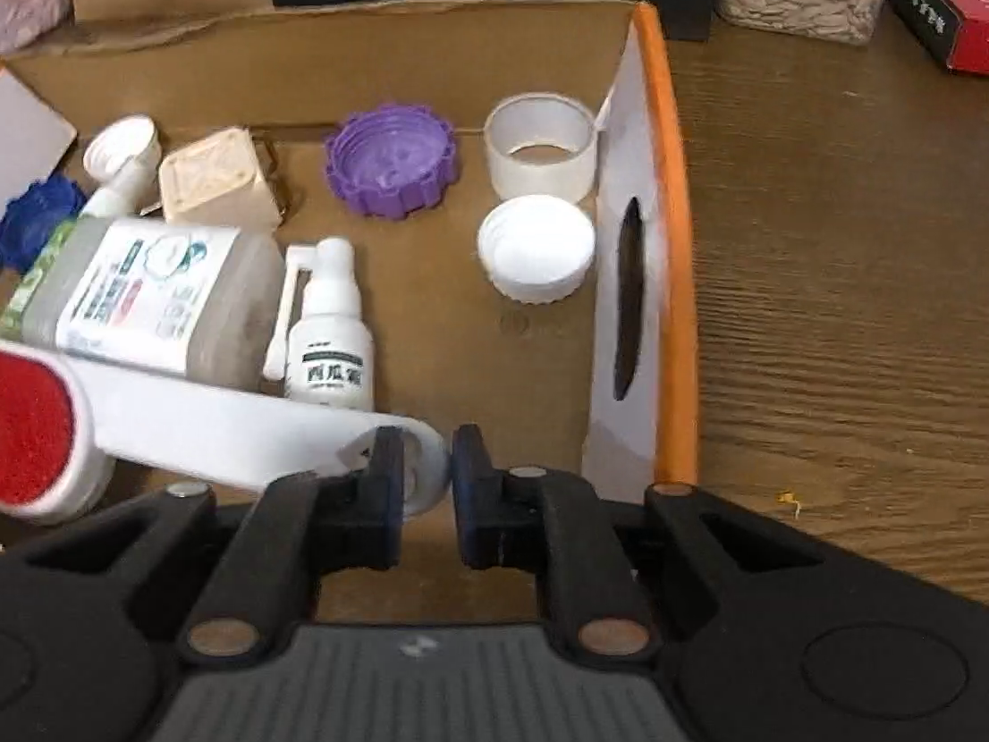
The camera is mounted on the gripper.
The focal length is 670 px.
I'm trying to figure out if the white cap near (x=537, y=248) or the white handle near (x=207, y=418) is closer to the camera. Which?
the white handle
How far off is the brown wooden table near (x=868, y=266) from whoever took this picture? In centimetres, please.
22.0 cm
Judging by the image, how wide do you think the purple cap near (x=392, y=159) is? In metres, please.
0.054 m
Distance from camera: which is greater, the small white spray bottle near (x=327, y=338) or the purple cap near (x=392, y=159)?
the purple cap
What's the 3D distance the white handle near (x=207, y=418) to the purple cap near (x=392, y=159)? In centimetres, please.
13.8 cm
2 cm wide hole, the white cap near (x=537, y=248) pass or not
no
